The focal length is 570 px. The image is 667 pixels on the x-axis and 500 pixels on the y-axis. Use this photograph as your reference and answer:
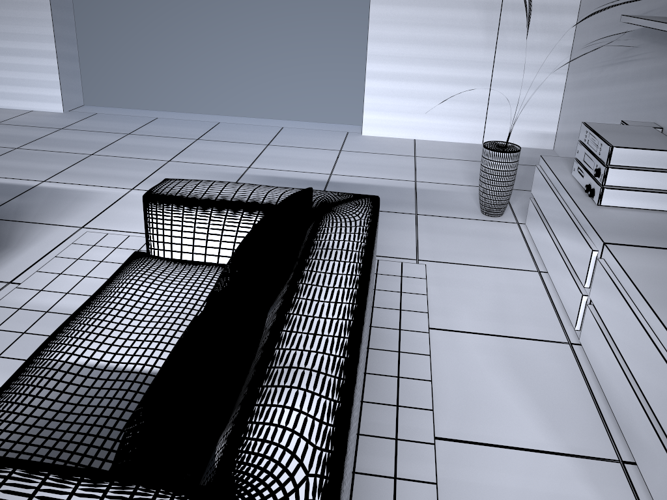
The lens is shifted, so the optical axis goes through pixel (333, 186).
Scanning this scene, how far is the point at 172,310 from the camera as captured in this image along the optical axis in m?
1.87

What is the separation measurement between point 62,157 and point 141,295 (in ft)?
8.84

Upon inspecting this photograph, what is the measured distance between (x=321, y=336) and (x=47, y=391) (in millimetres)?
746

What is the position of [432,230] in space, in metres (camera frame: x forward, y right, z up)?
(3.28, 0.57, -0.25)

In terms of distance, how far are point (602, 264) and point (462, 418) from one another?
0.76m

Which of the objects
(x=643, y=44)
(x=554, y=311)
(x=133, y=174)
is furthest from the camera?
(x=133, y=174)

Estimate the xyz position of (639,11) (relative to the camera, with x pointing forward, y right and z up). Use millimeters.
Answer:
(3380, 1804, 1030)

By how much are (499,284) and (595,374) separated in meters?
0.72

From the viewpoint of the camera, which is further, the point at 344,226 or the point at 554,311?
the point at 554,311

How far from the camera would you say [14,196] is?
3.48 metres

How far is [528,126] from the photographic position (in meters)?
4.94

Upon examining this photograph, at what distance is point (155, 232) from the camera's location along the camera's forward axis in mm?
2178

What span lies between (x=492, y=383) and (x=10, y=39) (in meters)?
5.19

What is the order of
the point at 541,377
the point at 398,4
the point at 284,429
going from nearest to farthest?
1. the point at 284,429
2. the point at 541,377
3. the point at 398,4

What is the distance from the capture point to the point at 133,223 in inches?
126

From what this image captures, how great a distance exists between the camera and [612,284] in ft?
6.48

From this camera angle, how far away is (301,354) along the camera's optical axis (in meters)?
1.28

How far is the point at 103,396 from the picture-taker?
148cm

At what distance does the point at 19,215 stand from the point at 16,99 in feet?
8.98

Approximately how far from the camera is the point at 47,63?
17.4ft

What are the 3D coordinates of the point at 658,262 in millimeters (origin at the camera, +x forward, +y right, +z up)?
(2015, 1142, -269)

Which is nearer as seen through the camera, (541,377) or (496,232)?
(541,377)
